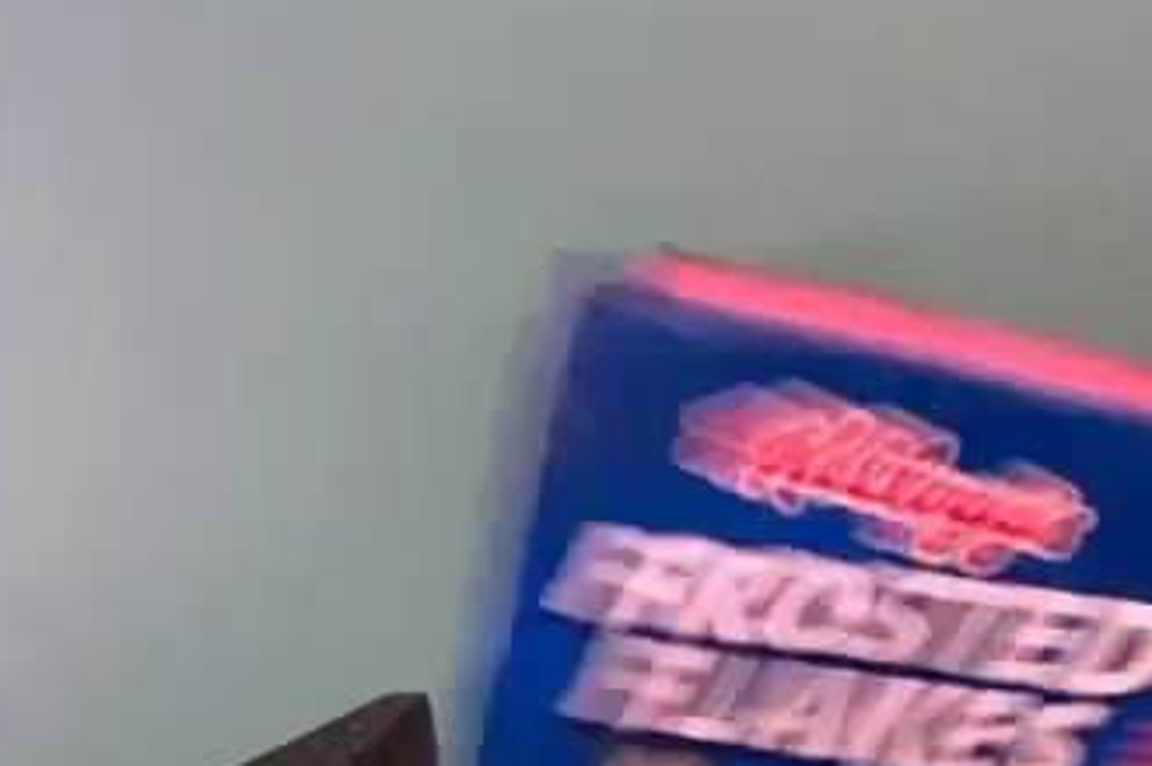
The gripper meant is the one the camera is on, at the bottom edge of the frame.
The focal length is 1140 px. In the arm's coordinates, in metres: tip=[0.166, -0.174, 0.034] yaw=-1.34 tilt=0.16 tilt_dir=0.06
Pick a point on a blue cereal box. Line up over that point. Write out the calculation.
Blue cereal box: pixel (926, 536)
Where the gripper would land: (850, 745)
Gap right in the picture: about 0.006 m
Gap up in the picture: about 0.022 m
Picture right, in the arm's axes = (cos(yaw), sin(yaw)) = (cos(-1.34), sin(-1.34)) = (0.229, -0.973)
Picture up, in the arm's axes = (-sin(yaw), cos(yaw)) = (0.973, 0.229)
Move = gap right * picture right + gap up * picture up = 0.006 * (0.229, -0.973) + 0.022 * (0.973, 0.229) = (0.023, -0.001) m
New position = tip + move = (0.166, -0.174) + (0.023, -0.001) = (0.189, -0.175) m
Distance to move = sqrt(0.023^2 + (-0.001)^2) = 0.023 m
Already lined up (within 0.02 m)? 0.023 >= 0.02, so no
